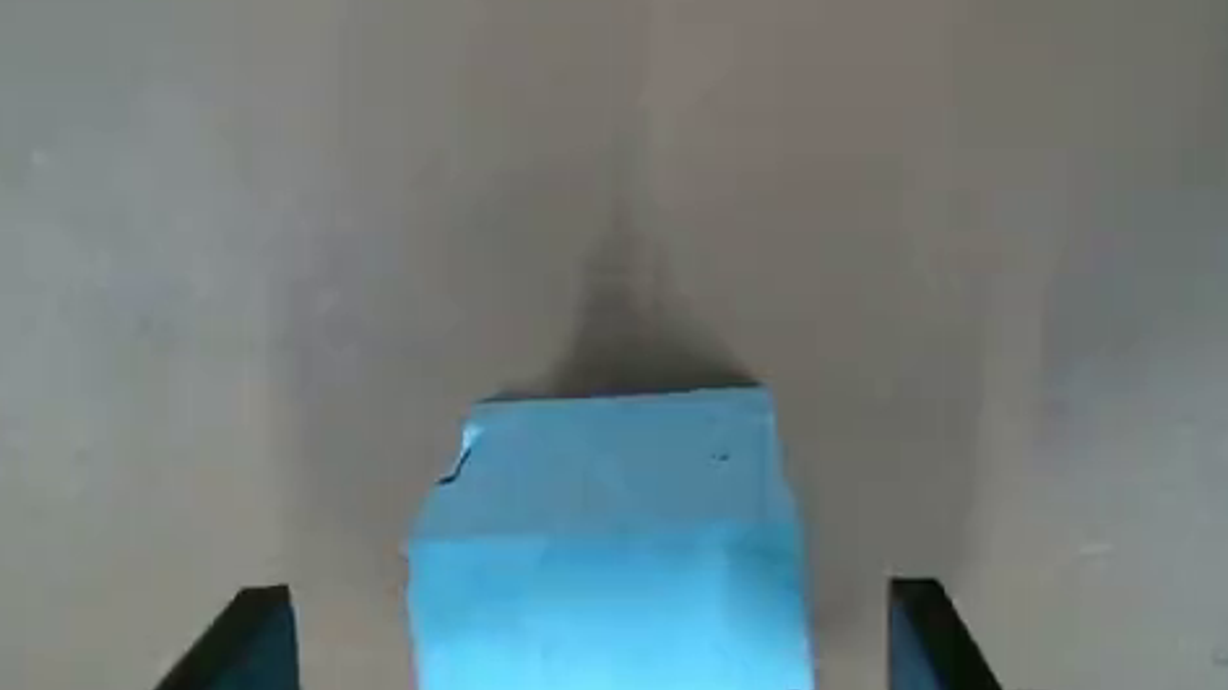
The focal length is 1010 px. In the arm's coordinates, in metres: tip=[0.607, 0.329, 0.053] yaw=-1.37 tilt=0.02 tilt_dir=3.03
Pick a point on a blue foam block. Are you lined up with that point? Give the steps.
Blue foam block: at (615, 652)
Spot straight below the gripper: (601, 589)
Gap right in the picture ≈ 0.002 m
Gap up in the picture ≈ -0.004 m
Picture right, in the arm's axes = (cos(yaw), sin(yaw)) = (cos(-1.37), sin(-1.37)) = (0.199, -0.980)
Picture up, in the arm's axes = (-sin(yaw), cos(yaw)) = (0.980, 0.199)
Move = gap right × picture right + gap up × picture up = 0.002 × (0.199, -0.980) + (-0.004) × (0.980, 0.199) = (-0.004, -0.003) m
Goal = tip + move = (0.607, 0.329) + (-0.004, -0.003) = (0.603, 0.326) m
Distance to move = √((-0.004)² + (-0.003)²) = 0.005 m
Lined up (within 0.02 m)? 0.005 < 0.02, so yes
